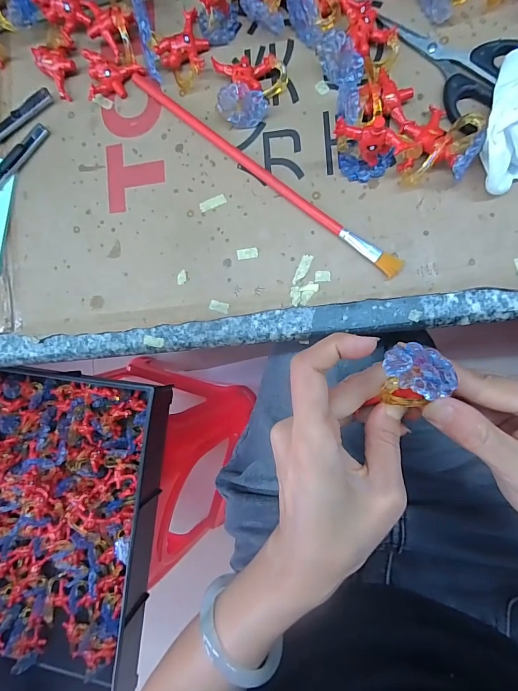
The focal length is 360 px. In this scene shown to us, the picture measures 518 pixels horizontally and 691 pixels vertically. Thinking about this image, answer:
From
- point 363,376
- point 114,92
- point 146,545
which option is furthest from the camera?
point 146,545

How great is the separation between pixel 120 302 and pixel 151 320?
0.100ft

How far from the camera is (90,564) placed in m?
0.537

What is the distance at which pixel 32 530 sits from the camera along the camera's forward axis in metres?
0.538

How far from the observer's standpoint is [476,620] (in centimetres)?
28.6

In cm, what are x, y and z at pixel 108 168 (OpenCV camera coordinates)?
(-12.5, -14.7, 30.3)

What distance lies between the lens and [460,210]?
25.7 centimetres

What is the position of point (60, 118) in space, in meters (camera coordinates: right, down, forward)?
(-0.169, -0.194, 0.311)

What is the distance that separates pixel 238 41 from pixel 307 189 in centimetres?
13.4

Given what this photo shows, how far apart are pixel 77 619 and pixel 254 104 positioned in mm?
713

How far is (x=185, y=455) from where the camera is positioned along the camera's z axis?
68.6 centimetres

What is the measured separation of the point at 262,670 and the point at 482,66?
43.9 cm

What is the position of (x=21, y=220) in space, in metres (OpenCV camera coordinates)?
(-0.203, -0.107, 0.312)

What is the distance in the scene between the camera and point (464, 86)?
0.252m

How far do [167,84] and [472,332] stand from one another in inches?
34.56

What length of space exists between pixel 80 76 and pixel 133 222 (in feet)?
0.449

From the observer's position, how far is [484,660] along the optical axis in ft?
0.908

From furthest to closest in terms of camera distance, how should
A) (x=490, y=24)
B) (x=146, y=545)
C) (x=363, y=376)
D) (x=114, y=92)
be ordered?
1. (x=146, y=545)
2. (x=114, y=92)
3. (x=490, y=24)
4. (x=363, y=376)

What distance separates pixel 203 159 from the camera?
0.952ft

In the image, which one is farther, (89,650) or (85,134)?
(89,650)

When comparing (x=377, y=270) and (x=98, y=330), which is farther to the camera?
(x=98, y=330)

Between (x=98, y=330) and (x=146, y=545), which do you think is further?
(x=146, y=545)

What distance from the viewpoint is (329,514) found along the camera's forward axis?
0.181 metres
